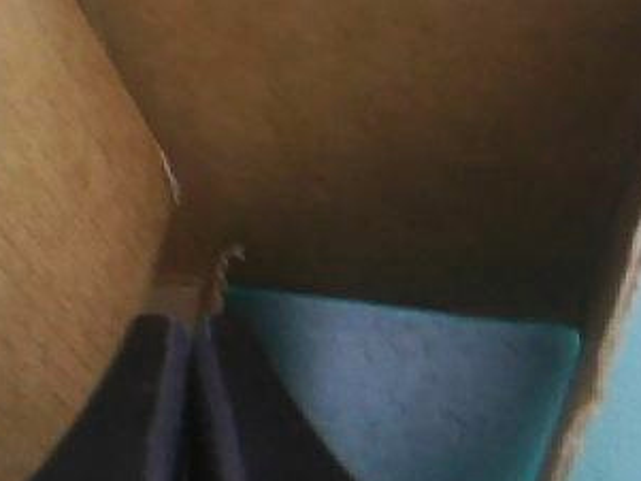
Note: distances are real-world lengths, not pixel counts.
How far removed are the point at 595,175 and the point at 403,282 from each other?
82mm

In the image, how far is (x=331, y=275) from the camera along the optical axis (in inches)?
11.67

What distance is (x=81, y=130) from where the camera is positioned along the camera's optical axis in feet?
0.617

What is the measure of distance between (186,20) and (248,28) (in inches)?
0.46

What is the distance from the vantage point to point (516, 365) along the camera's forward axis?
30.5 cm

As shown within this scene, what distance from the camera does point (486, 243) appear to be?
0.854 feet

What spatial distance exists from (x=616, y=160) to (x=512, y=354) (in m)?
0.103

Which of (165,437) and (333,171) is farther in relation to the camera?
(333,171)

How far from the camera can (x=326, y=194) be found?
0.816ft

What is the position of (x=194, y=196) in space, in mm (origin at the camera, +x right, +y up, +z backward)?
(-31, 11, -259)

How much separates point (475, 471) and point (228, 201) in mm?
103

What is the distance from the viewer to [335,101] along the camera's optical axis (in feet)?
0.687

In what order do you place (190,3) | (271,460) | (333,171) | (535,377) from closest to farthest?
(271,460) < (190,3) < (333,171) < (535,377)

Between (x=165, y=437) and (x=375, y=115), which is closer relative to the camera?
(x=165, y=437)

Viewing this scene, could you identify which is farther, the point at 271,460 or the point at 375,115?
the point at 375,115

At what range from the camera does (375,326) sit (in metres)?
0.311

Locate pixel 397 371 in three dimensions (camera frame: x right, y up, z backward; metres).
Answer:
(0.021, -0.036, -0.308)

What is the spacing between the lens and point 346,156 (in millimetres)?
230

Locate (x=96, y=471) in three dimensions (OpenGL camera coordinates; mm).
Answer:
(-18, -18, -86)

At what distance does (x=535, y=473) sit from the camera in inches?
11.76

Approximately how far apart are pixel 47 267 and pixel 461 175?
95 mm

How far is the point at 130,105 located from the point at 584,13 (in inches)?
3.52

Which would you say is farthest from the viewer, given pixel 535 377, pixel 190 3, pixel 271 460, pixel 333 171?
pixel 535 377
